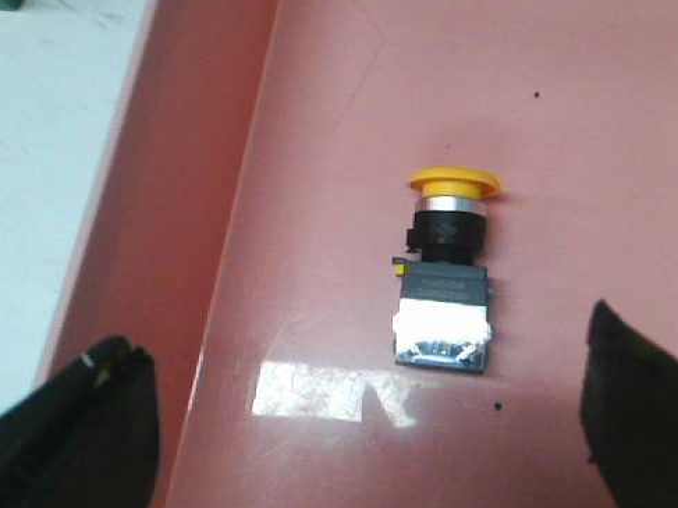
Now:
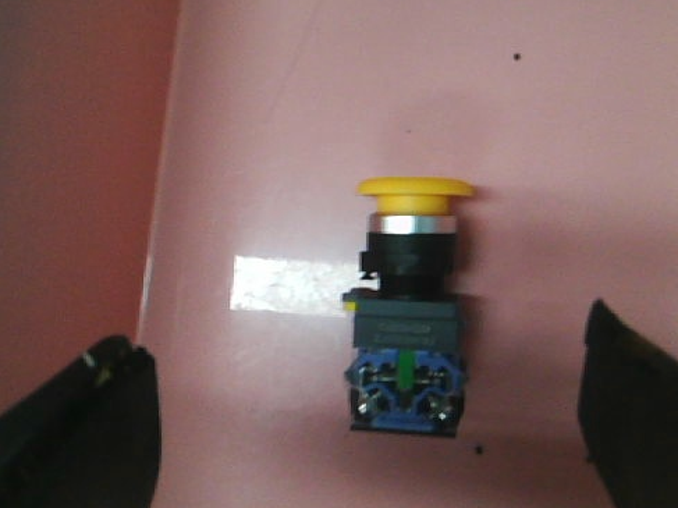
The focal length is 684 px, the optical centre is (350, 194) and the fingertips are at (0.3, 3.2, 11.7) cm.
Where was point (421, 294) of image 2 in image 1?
[457, 261]
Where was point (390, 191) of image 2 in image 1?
[435, 176]
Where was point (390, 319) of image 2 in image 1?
[432, 277]
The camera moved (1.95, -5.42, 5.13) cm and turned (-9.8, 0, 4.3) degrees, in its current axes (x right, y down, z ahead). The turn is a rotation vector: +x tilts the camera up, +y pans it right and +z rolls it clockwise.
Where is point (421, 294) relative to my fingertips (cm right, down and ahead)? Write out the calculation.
Same point in image 1: (457, 261)
Lens distortion: small
With the camera's turn undone = (457, 261) rotated by (9.8, 0, -4.3) degrees = (457, 136)
Disparity in y = 136 - 294 = -158 px
Pixels from centre = 136 - 194 = -58 px
Depth = (focal length * move down - pixels from centre * move ahead) / disparity = (684 * (-5.42) - (-58) * 5.13) / (-158) = (-3707.28 - (-297.54)) / (-158) = -3409.74 / (-158) = 21.6 cm
Right of the camera = (x - centre x) * depth / focal length = (421 - 350) * 21.6 / 684 = 2.2 cm
Down from the camera = (y - centre y) * depth / focal length = (294 - 194) * 21.6 / 684 = 3.2 cm
From the fingertips = (right, down, depth) - fingertips = (2.2, 3.2, 21.6) - (0.3, 3.2, 11.7) = (1.9, 0.0, 9.9) cm
Would the fingertips close on that exact spot? no
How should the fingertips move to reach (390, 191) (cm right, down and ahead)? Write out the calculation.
Same point in image 1: (435, 176)
Lens distortion: small
With the camera's turn undone = (435, 176) rotated by (9.8, 0, -4.3) degrees = (431, 51)
Disparity in y = 51 - 191 = -140 px
Pixels from centre = 51 - 194 = -143 px
Depth = (focal length * move down - pixels from centre * move ahead) / disparity = (684 * (-5.42) - (-143) * 5.13) / (-140) = (-3707.28 - (-733.59)) / (-140) = -2973.69 / (-140) = 21.2 cm
Right of the camera = (x - centre x) * depth / focal length = (390 - 350) * 21.2 / 684 = 1.2 cm
Down from the camera = (y - centre y) * depth / focal length = (191 - 194) * 21.2 / 684 = -0.1 cm
From the fingertips = (right, down, depth) - fingertips = (1.2, -0.1, 21.2) - (0.3, 3.2, 11.7) = (0.9, -3.3, 9.5) cm
Would the fingertips close on that exact spot? no
